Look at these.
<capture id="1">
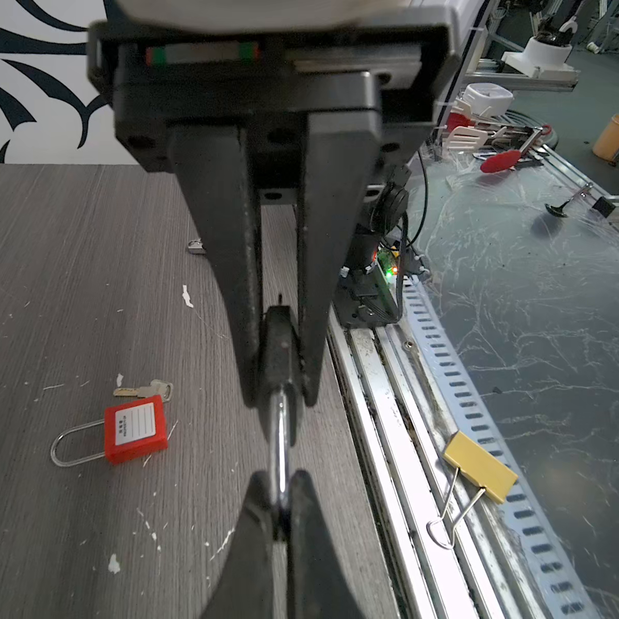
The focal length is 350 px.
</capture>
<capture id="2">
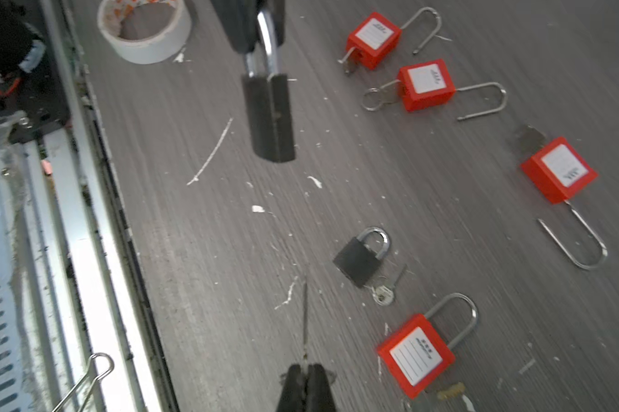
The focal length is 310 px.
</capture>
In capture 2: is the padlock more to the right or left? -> right
